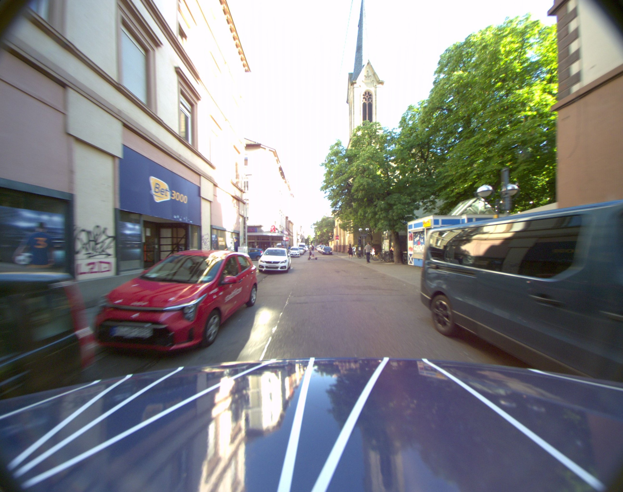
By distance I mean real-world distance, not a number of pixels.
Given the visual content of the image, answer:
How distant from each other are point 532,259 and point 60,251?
880 centimetres

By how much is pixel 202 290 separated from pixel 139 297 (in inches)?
33.3

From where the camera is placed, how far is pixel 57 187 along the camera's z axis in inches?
179

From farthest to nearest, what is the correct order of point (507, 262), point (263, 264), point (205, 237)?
point (263, 264), point (205, 237), point (507, 262)

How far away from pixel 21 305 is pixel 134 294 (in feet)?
7.20

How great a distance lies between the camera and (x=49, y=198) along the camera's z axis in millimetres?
4423

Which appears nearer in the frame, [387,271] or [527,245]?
[527,245]

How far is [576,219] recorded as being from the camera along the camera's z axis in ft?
17.4

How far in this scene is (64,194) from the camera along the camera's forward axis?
4659 mm

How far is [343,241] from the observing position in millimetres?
45006

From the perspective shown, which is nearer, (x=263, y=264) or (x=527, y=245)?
(x=527, y=245)

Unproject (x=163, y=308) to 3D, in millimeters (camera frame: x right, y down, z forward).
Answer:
(-2118, 850, 3094)

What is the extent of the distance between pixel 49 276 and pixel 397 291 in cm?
943

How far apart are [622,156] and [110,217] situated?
1182 cm

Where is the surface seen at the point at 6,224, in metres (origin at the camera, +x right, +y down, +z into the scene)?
(-5.36, -0.42, 3.83)

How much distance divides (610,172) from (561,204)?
1.04 metres

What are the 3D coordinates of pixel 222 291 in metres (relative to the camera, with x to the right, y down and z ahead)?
(-1.64, 0.79, 3.98)

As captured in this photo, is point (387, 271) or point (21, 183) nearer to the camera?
point (21, 183)

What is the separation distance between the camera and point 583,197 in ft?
16.9

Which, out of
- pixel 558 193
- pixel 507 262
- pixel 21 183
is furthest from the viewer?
pixel 558 193

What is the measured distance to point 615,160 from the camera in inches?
182

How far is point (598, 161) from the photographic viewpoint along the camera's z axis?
4884 millimetres

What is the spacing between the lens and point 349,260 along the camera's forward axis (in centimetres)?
2405
